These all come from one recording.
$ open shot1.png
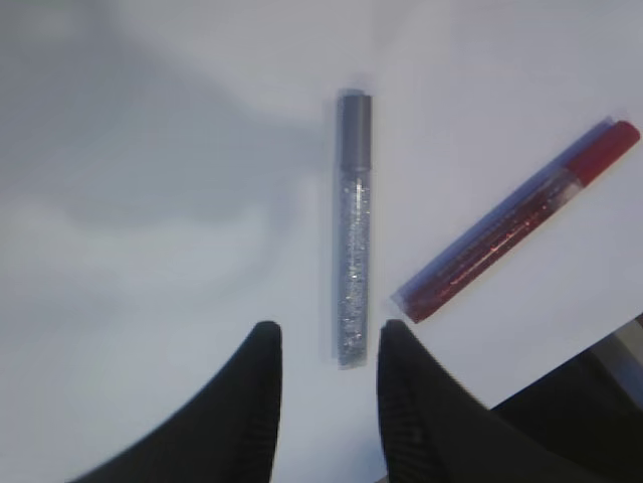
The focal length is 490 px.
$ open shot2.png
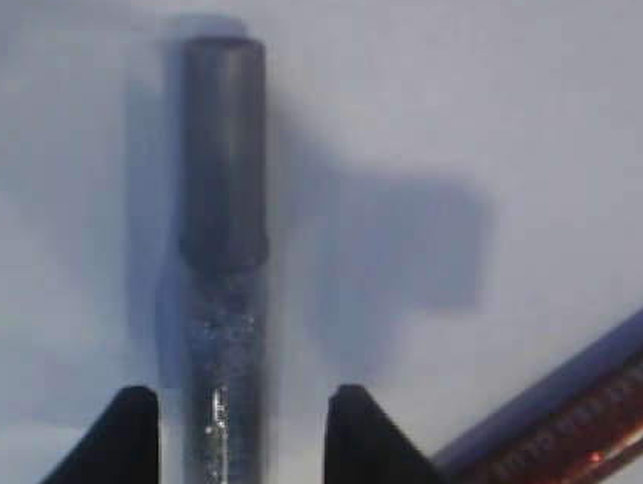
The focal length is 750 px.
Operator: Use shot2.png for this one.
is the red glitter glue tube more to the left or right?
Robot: right
